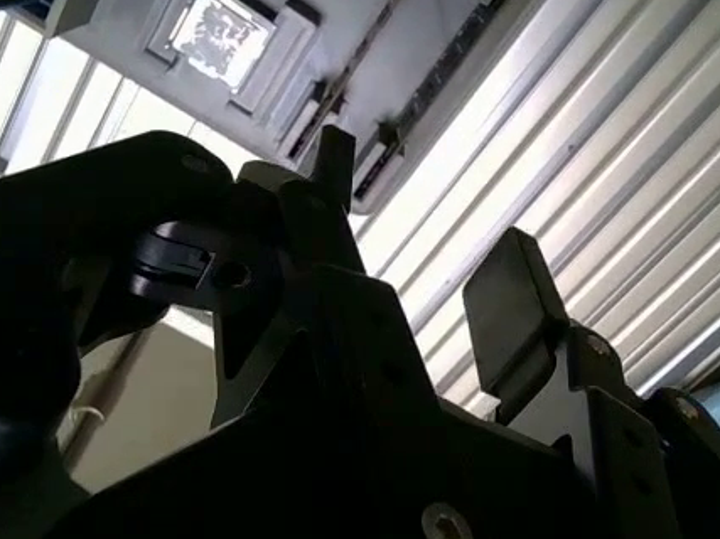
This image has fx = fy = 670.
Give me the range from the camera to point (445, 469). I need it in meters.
approx. 0.071 m
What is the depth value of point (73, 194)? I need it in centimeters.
approx. 9.1 cm
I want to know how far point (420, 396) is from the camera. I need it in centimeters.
approx. 7.9 cm
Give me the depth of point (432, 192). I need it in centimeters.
approx. 34.4 cm
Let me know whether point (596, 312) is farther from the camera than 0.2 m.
yes
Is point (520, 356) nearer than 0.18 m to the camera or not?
yes
